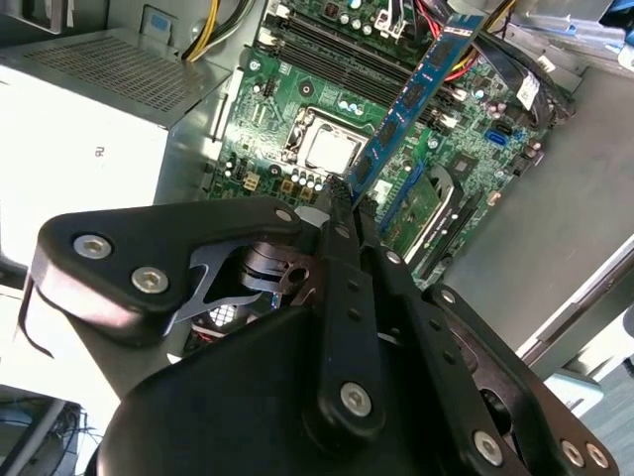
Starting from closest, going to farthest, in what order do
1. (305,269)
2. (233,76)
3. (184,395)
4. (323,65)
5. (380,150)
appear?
1. (184,395)
2. (305,269)
3. (380,150)
4. (323,65)
5. (233,76)

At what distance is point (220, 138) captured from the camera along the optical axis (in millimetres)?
335

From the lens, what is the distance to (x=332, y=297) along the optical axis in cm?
8.6

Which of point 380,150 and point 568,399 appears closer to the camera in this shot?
point 380,150

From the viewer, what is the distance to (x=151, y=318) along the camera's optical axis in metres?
0.068

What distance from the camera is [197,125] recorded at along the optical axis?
25.1 centimetres

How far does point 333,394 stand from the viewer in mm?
62

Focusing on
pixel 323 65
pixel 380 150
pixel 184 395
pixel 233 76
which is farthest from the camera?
pixel 233 76

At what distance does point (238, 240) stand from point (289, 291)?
0.024 m

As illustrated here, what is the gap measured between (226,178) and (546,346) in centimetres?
27.3

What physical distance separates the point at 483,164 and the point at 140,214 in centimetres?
31.3

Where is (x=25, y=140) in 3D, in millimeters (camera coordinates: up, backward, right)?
(46, -187, -140)

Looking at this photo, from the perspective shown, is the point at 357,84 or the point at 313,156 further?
the point at 313,156

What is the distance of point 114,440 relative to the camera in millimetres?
51

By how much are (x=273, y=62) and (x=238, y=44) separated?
3.2cm

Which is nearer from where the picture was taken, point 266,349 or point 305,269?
point 266,349

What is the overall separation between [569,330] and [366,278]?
0.609 feet

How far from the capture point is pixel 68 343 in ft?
0.229

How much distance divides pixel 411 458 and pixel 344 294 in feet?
0.115

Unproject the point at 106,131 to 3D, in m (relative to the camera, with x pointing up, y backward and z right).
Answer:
(0.049, -0.184, -0.099)

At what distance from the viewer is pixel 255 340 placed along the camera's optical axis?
74 millimetres

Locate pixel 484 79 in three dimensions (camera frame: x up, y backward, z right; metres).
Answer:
(0.119, -0.298, 0.129)

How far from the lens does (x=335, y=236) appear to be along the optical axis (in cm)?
11.9
